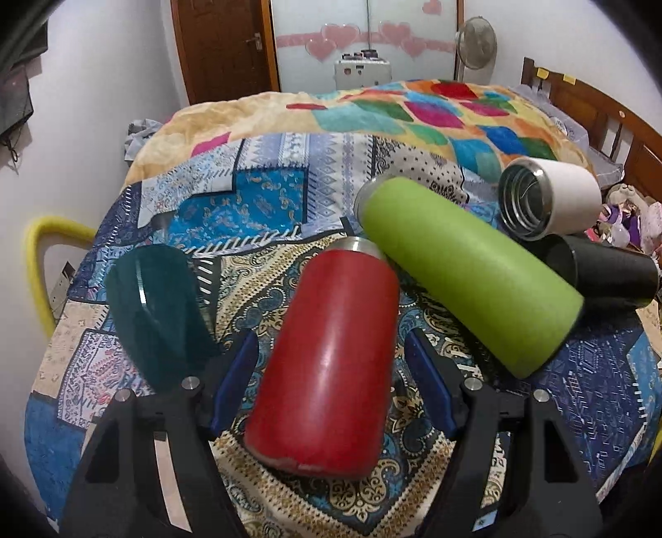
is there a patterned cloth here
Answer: Yes.
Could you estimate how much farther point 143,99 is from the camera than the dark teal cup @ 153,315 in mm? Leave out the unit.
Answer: 1076
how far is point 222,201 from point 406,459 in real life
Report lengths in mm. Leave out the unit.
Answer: 402
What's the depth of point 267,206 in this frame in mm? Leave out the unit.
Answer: 371
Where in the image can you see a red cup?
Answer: 327,360
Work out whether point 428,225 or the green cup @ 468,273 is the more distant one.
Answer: point 428,225
